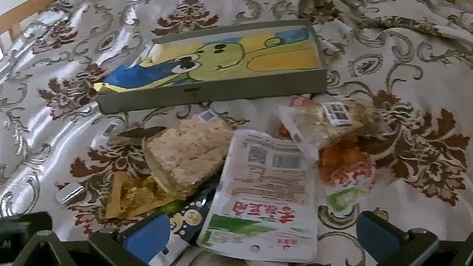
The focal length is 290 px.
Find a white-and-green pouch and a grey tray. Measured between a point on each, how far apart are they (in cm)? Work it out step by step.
White-and-green pouch: at (266, 194), depth ≈ 27.4 cm
Grey tray: at (217, 94), depth ≈ 39.2 cm
Offset in the image plane ≈ 13.4 cm
Depth offset = 39.2 - 27.4 = 11.8 cm
Distance = sqrt(offset in the image plane^2 + depth offset^2) = sqrt(13.4^2 + 11.8^2) = 17.9 cm
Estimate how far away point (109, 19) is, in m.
0.621
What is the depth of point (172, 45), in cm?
59.0
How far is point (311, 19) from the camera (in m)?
0.619
